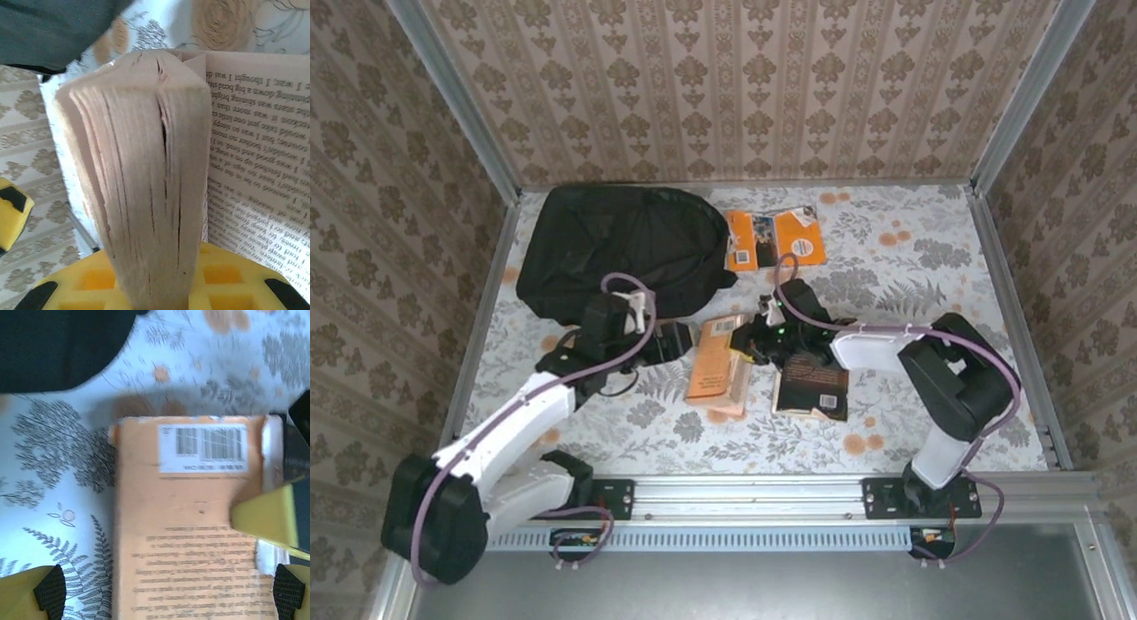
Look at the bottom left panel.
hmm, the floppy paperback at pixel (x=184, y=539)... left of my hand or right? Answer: Right
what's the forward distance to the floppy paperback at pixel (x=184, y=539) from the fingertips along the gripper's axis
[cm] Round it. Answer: 8 cm
